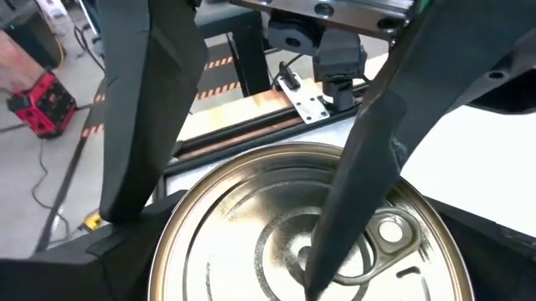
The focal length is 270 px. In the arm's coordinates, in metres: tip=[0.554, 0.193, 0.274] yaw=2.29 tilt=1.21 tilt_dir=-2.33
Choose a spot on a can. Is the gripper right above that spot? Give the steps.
Can: at (235, 242)
Where the gripper would land: (295, 200)
Gap right in the picture ≈ -0.018 m
Gap up in the picture ≈ -0.025 m
Picture right, in the arm's axes = (cos(yaw), sin(yaw)) = (cos(2.29), sin(2.29)) = (-0.659, 0.752)
Picture up, in the arm's axes = (-sin(yaw), cos(yaw)) = (-0.752, -0.659)
Move = gap right * picture right + gap up * picture up = -0.018 * (-0.659, 0.752) + (-0.025) * (-0.752, -0.659) = (0.031, 0.003) m
Goal = tip + move = (0.554, 0.193) + (0.031, 0.003) = (0.585, 0.196) m
Length of the move = sqrt(0.031^2 + 0.003^2) = 0.031 m
Lined up (within 0.02 m)? 0.031 >= 0.02, so no
